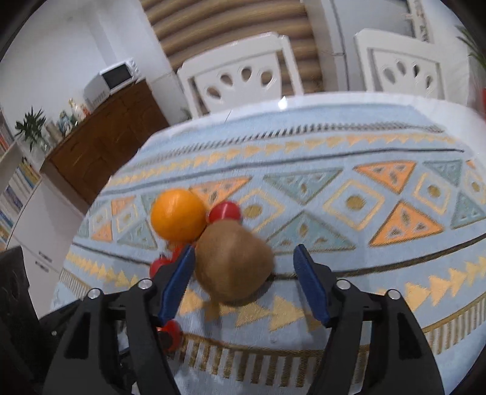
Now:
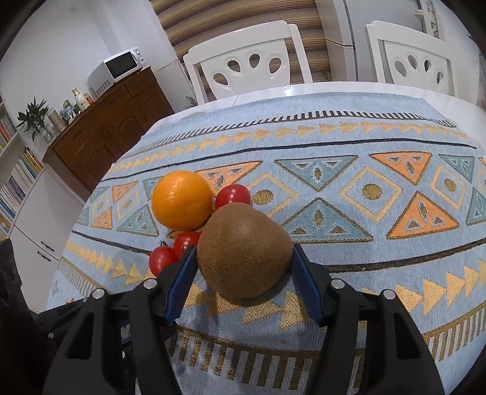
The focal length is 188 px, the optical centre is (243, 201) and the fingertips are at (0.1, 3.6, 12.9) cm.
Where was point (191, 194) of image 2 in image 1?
[187, 210]
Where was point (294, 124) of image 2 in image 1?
[282, 140]
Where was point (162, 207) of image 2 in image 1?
[160, 222]
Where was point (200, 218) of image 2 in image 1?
[195, 231]
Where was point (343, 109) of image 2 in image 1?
[331, 121]
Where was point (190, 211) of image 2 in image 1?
[186, 226]
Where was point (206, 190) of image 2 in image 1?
[200, 207]
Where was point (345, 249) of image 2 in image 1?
[327, 257]
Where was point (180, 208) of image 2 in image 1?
[177, 223]
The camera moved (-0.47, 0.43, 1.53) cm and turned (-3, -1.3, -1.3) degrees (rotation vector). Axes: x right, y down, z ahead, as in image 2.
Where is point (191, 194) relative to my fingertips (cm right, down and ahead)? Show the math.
Match in image 1: (187, 210)
Lens distortion: small
Without the rotation = (187, 210) rotated by (3, 1.3, 1.3) degrees = (192, 199)
Parallax in y = 199 − 194 = 5 px, too small to triangulate
Depth ≈ 14.9 cm
Right of the camera = (x − centre x) × depth ÷ focal length = (191 − 243) × 14.9 ÷ 188 = -4.1 cm
Down from the camera = (y − centre y) × depth ÷ focal length = (194 − 201) × 14.9 ÷ 188 = -0.6 cm
From the fingertips = (right, down, depth) − fingertips = (-4.1, -0.6, 14.9) − (0.1, 3.6, 12.9) = (-4.2, -4.2, 2.0) cm
Between the fingers? no
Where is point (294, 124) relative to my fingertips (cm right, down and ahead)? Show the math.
Match in image 1: (282, 140)
Lens distortion: small
Without the rotation = (282, 140) rotated by (3, 1.3, 1.3) degrees = (289, 130)
Parallax in y = 130 − 124 = 6 px, too small to triangulate
Depth ≈ 22.0 cm
Right of the camera ≈ 6.5 cm
Down from the camera ≈ -9.8 cm
From the fingertips = (right, down, depth) − fingertips = (6.5, -9.8, 22.0) − (0.1, 3.6, 12.9) = (6.4, -13.4, 9.1) cm
Between the fingers? no
